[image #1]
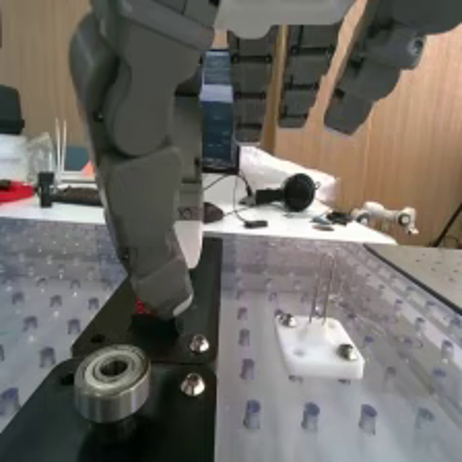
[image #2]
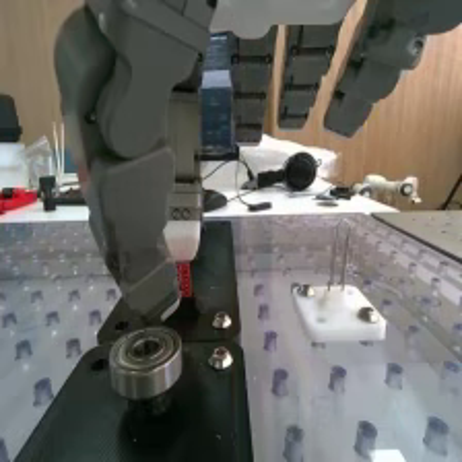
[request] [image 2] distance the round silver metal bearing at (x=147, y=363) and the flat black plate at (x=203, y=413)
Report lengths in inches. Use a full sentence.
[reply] The segment joining the round silver metal bearing at (x=147, y=363) and the flat black plate at (x=203, y=413) has a length of 0.9 in.
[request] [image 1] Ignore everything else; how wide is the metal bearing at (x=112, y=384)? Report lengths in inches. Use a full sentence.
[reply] A grasp on the metal bearing at (x=112, y=384) requires a jaw opening of about 0.9 in.
